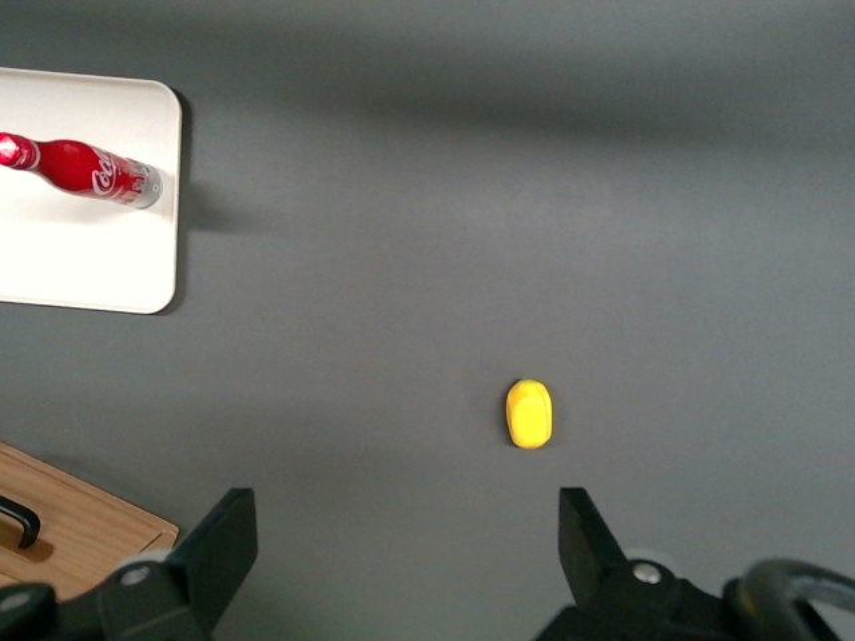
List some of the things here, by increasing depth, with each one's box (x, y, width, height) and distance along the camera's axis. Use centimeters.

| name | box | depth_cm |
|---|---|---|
| red soda bottle | [0, 132, 162, 76] | 46.7 |
| wooden box | [0, 443, 178, 157] | 55.5 |
| yellow oval object | [506, 379, 46, 70] | 57.4 |
| white tray | [0, 68, 182, 246] | 60.1 |

